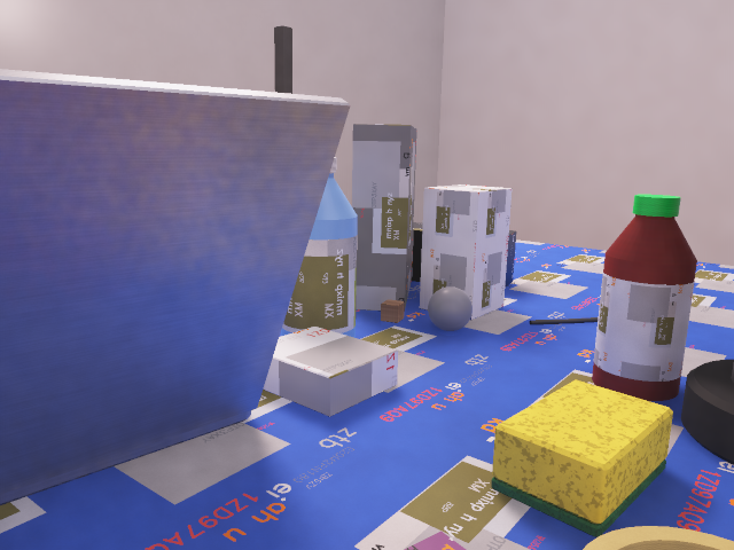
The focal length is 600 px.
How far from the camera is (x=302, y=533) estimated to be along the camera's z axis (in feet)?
0.916

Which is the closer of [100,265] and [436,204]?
[100,265]

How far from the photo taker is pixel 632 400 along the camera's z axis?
34.3 cm

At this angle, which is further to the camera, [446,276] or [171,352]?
[446,276]

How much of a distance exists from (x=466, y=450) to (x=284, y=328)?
0.223m

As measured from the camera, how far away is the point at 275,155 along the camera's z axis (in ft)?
0.915

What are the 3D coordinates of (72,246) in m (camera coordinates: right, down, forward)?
(-0.117, -0.011, 0.240)

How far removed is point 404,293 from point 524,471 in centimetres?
35.1

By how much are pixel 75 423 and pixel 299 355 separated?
0.164 metres

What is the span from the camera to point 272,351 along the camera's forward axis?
366 mm

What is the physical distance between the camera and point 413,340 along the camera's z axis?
55.4 cm

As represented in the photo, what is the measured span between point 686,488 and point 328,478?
191 mm

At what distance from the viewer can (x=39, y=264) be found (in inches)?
9.25

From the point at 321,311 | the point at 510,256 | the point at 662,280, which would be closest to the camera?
the point at 662,280

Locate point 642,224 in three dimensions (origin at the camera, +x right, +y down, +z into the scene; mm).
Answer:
(195, -36, 426)

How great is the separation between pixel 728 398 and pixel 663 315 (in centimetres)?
7.9

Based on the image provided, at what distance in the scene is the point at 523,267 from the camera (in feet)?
2.936

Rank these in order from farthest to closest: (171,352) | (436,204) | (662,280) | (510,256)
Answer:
(510,256) → (436,204) → (662,280) → (171,352)

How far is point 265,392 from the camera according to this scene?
434 millimetres

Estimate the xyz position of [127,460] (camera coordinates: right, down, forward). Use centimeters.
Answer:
(-13.3, 10.3, 33.6)

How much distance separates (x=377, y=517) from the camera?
0.292 metres

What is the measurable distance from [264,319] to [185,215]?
0.312 ft
